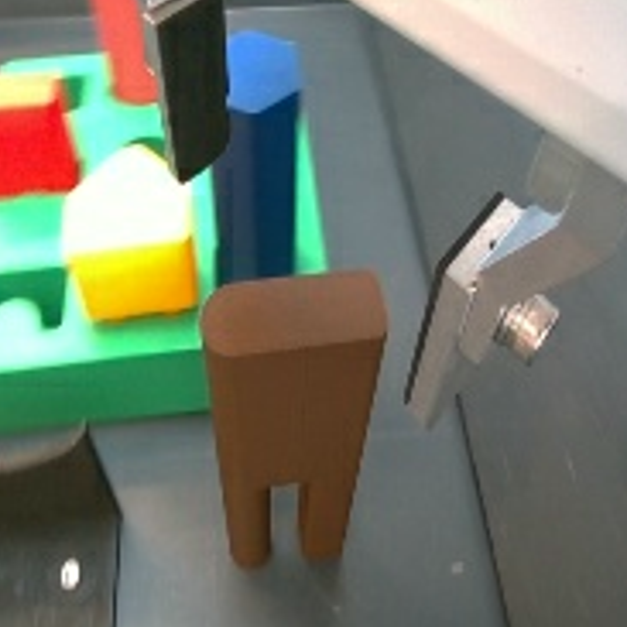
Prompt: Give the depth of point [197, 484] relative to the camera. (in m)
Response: Close to 0.309 m.

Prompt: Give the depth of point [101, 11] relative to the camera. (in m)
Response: Close to 0.361 m.

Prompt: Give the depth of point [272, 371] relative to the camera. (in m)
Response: Close to 0.180 m.

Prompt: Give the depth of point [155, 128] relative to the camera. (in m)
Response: Close to 0.385 m.

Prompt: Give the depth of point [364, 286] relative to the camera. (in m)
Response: Close to 0.188 m.

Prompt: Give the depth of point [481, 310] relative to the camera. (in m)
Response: Close to 0.112 m.

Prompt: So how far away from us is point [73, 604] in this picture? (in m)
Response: Approximately 0.264 m.

